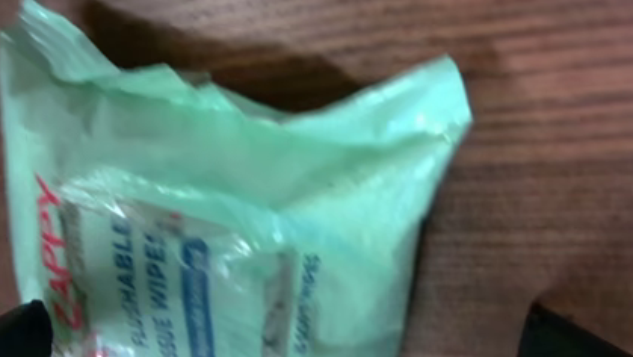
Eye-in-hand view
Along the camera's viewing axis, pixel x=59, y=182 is 7.8 cm out.
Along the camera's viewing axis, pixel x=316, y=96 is 9.2 cm out.
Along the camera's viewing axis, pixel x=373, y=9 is 8.4 cm out.
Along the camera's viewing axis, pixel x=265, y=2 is 8.7 cm out.
